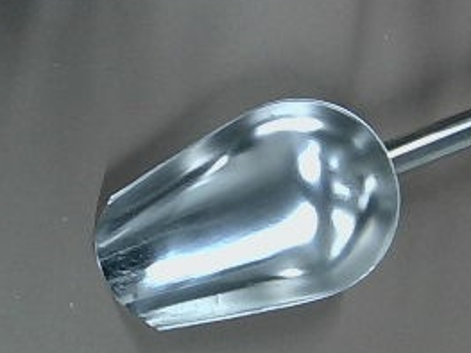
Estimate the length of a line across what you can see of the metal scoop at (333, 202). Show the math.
Real size ≈ 9.1 cm
Edges: (312, 101), (350, 283)
Size in pixels = sqrt((350 - 312)^2 + (283 - 101)^2) = 186 px
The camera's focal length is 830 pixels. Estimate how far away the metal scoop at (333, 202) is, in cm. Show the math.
Depth = focal length * real size / size in pixels = 830 * 9.1 / 186 = 40.6 cm
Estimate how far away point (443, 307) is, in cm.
45.0
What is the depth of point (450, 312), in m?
0.451
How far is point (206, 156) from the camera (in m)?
0.405
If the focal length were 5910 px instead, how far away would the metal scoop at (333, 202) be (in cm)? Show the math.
Depth = focal length * real size / size in pixels = 5910 * 9.1 / 186 = 289.1 cm
